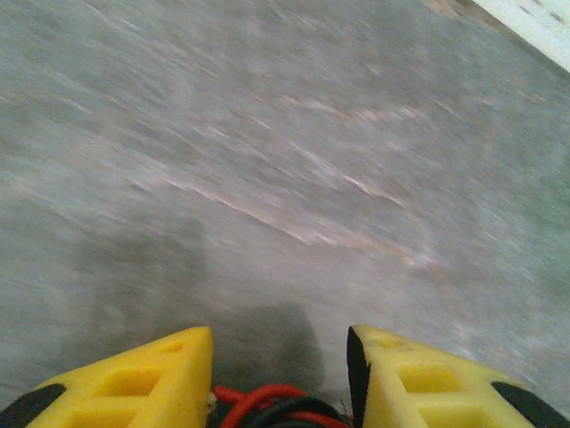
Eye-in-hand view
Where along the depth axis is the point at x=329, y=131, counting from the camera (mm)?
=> 114 millimeters
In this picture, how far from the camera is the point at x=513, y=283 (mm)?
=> 136 millimeters
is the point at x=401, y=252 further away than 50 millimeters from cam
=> yes
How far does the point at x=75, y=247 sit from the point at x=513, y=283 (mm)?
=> 152 millimeters
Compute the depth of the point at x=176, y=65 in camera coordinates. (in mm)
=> 99 millimeters
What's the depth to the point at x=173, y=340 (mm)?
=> 82 millimeters
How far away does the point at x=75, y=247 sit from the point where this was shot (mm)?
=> 86 millimeters
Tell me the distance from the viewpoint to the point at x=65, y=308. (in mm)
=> 84 millimeters
